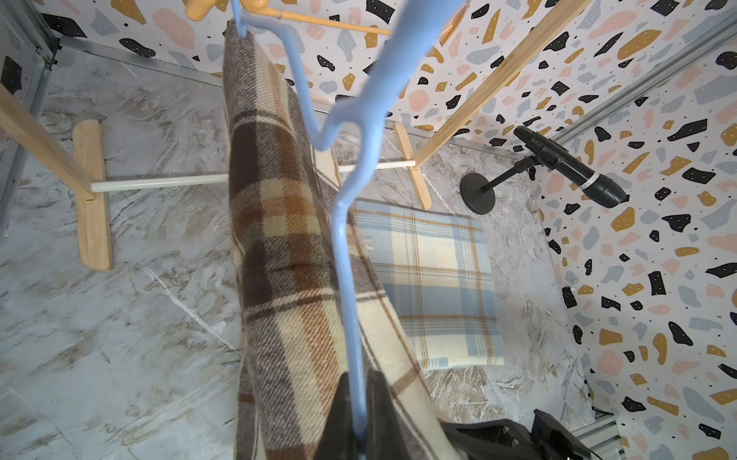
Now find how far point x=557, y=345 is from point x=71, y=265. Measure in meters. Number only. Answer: 0.969
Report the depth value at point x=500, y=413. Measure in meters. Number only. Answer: 0.539
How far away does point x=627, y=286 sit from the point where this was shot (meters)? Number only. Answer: 0.655
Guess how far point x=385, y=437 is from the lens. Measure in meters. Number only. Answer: 0.063
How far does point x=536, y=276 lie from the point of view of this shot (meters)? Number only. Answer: 0.701
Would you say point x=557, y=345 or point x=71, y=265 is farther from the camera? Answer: point x=557, y=345
